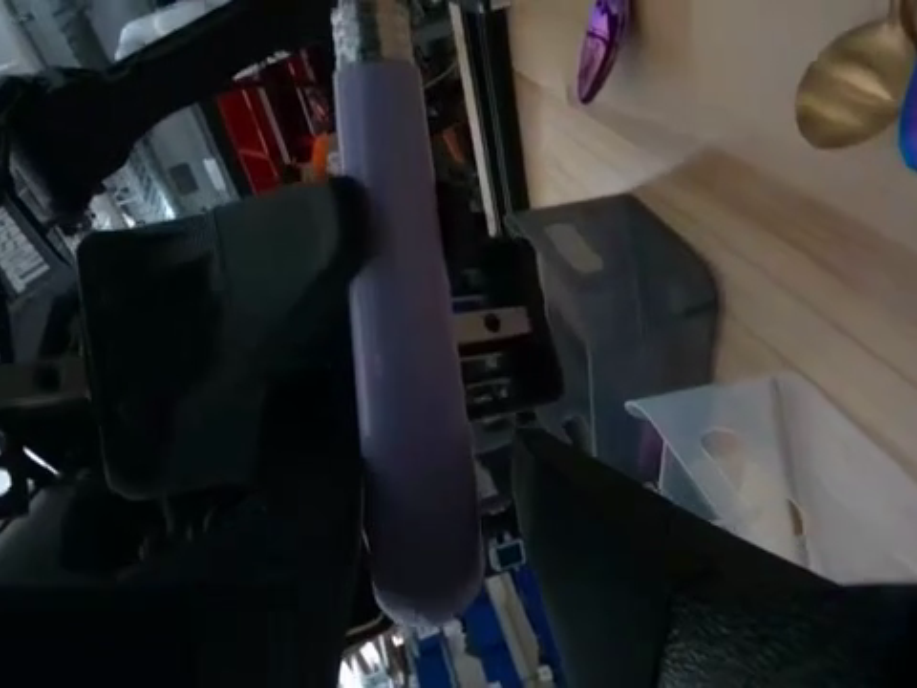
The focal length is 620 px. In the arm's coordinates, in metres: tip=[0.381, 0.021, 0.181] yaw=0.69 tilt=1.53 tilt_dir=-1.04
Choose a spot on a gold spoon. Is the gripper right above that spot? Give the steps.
Gold spoon: pixel (854, 83)
Going straight down, the gripper lands: right of the picture
Gap right in the picture ~ -0.047 m
Gap up in the picture ~ -0.110 m
Picture right, in the arm's axes = (cos(yaw), sin(yaw)) = (cos(0.69), sin(0.69)) = (0.771, 0.637)
Picture up, in the arm's axes = (-sin(yaw), cos(yaw)) = (-0.637, 0.771)
Move = gap right * picture right + gap up * picture up = -0.047 * (0.771, 0.637) + (-0.110) * (-0.637, 0.771) = (0.034, -0.115) m
Target = tip + move = (0.381, 0.021) + (0.034, -0.115) = (0.415, -0.094) m
Length of the move = sqrt(0.034**2 + (-0.115)**2) = 0.120 m
Lined up (within 0.02 m)? 0.120 >= 0.02, so no
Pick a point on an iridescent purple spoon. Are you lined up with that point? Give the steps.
Iridescent purple spoon: pixel (591, 79)
Going straight down, the gripper lands: right of the picture
Gap right in the picture ~ -0.100 m
Gap up in the picture ~ -0.306 m
Picture right, in the arm's axes = (cos(yaw), sin(yaw)) = (cos(0.69), sin(0.69)) = (0.771, 0.637)
Picture up, in the arm's axes = (-sin(yaw), cos(yaw)) = (-0.637, 0.771)
Move = gap right * picture right + gap up * picture up = -0.100 * (0.771, 0.637) + (-0.306) * (-0.637, 0.771) = (0.118, -0.300) m
Target = tip + move = (0.381, 0.021) + (0.118, -0.300) = (0.499, -0.279) m
Length of the move = sqrt(0.118**2 + (-0.300)**2) = 0.322 m
Lined up (within 0.02 m)? 0.322 >= 0.02, so no
